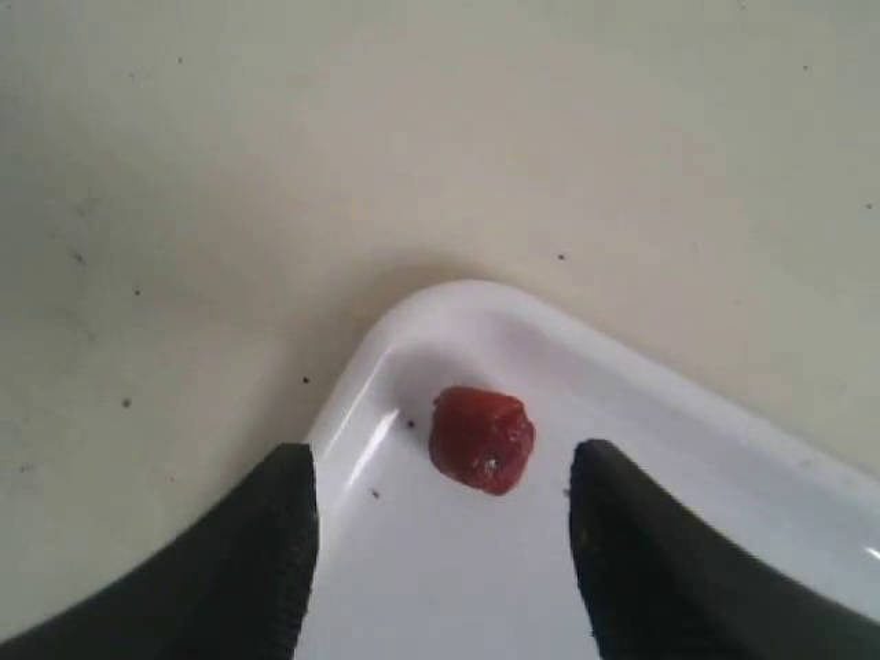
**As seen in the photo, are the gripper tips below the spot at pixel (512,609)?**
No.

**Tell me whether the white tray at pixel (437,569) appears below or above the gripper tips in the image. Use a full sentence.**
In the image, the white tray at pixel (437,569) is below the gripper tips.

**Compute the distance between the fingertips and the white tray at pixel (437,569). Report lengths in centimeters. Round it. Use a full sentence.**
The distance separating the white tray from the fingertips is 6 cm.

